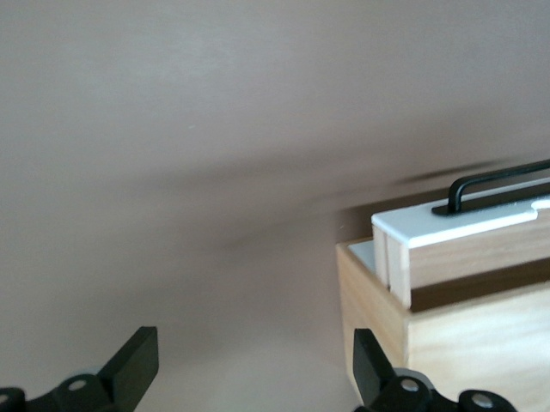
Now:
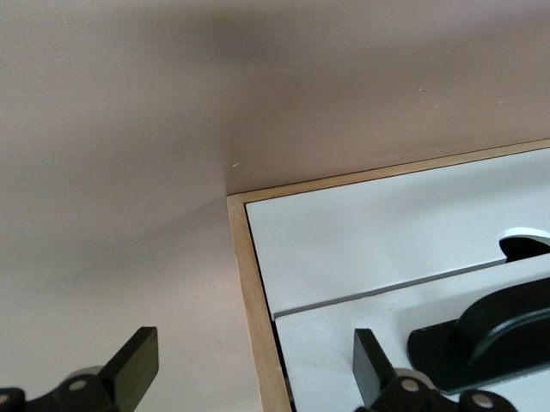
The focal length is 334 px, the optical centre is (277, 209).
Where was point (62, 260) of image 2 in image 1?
[252, 278]
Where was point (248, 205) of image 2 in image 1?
[349, 246]
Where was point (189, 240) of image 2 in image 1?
[316, 268]
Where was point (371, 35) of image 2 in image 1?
[402, 164]
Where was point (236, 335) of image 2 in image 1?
[333, 343]
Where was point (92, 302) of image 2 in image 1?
[258, 308]
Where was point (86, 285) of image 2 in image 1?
[259, 295]
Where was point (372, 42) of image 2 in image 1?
[403, 167]
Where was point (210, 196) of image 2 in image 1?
[329, 241]
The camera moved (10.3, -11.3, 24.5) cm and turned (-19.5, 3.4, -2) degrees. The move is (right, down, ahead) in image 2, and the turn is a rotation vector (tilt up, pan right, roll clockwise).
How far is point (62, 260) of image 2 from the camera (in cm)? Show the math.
Match in image 1: (252, 278)
Lens distortion: small
Corrected for the turn = (252, 278) rotated by (19.5, -3.4, 2) degrees = (232, 162)
Shift in x = 232 − 62 = 170 px
Pixels from centre = 232 − 277 = -45 px
Depth = (focal length × move right − pixels from centre × move ahead) ÷ shift = (334 × 10.3 − (-45) × 24.5) ÷ 170 = (3440.2 − (-1102.5)) ÷ 170 = 4542.7 ÷ 170 = 26.7 cm
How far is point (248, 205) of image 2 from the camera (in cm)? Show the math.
Match in image 1: (349, 246)
Lens distortion: small
Corrected for the turn = (349, 246) rotated by (19.5, -3.4, 2) degrees = (330, 133)
Shift in x = 330 − 248 = 82 px
Pixels from centre = 330 − 277 = 53 px
Depth = (focal length × move right − pixels from centre × move ahead) ÷ shift = (334 × 10.3 − 53 × 24.5) ÷ 82 = (3440.2 − 1298.5) ÷ 82 = 2141.7 ÷ 82 = 26.1 cm
